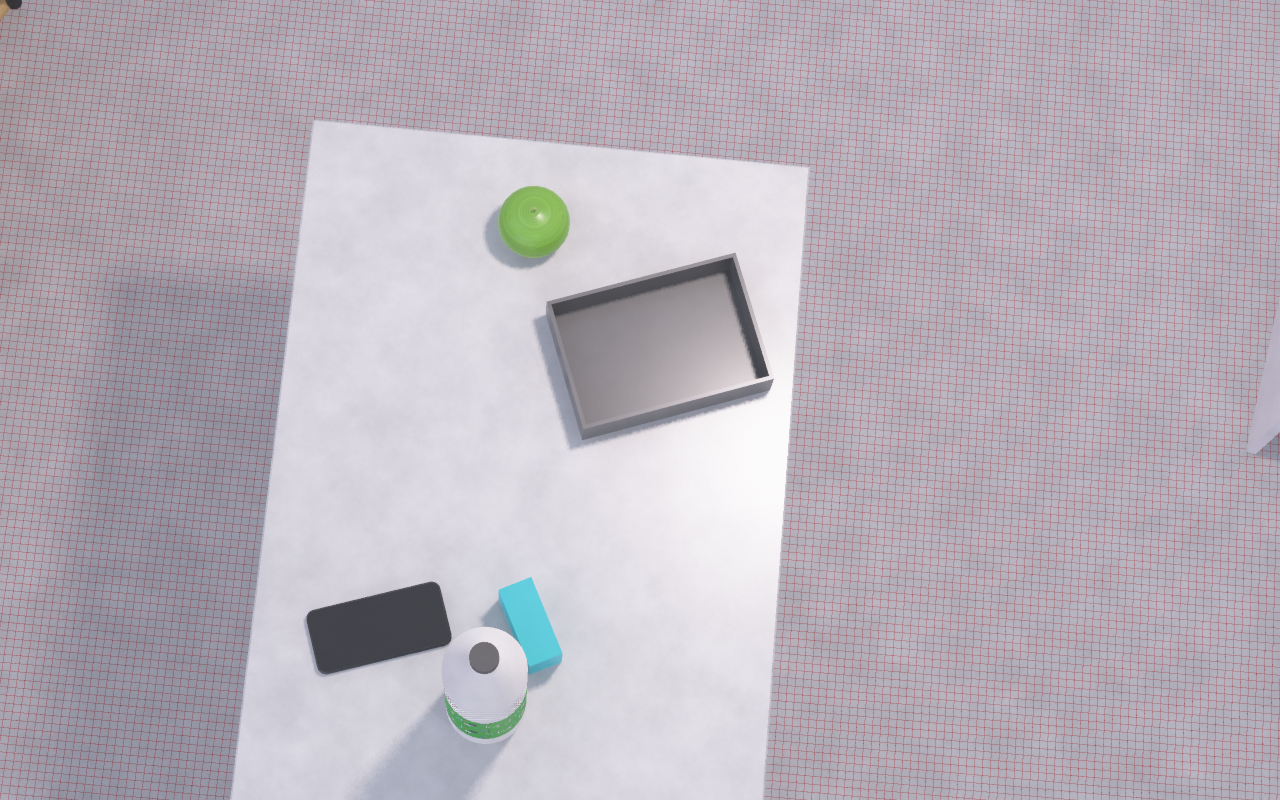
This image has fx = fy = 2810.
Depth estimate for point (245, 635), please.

approx. 3.77 metres

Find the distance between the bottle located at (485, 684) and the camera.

approx. 2.82 metres

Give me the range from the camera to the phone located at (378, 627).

approx. 3.09 metres

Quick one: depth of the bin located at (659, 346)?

approx. 3.20 metres

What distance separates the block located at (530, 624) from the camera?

approx. 3.05 metres

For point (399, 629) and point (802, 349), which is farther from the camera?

point (802, 349)

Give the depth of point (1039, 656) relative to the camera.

approx. 3.81 metres

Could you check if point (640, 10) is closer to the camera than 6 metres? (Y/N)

Y

